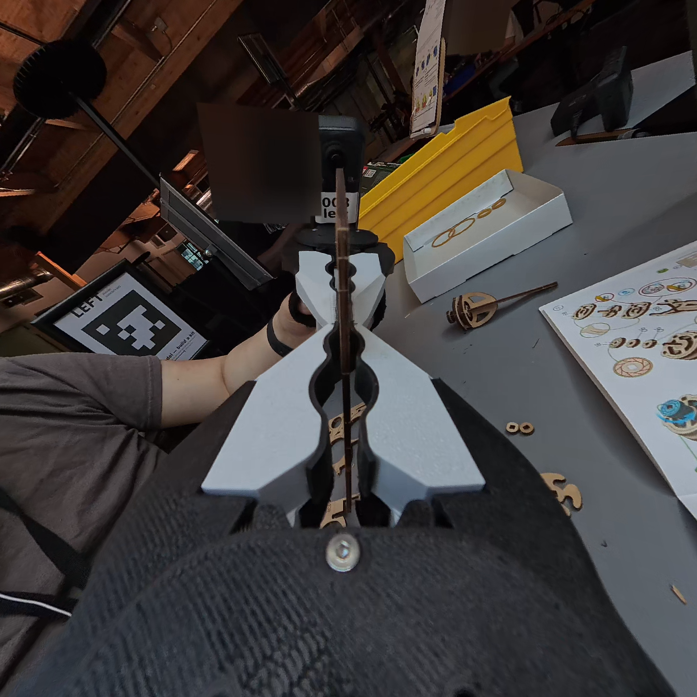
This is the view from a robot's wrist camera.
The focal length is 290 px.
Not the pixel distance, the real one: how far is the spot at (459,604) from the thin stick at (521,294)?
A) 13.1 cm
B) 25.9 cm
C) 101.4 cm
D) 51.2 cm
B
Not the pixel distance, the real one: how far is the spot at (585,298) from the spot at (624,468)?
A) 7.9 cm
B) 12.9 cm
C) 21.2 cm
B
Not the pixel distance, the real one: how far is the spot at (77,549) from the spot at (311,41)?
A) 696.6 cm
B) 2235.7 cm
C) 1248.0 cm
A
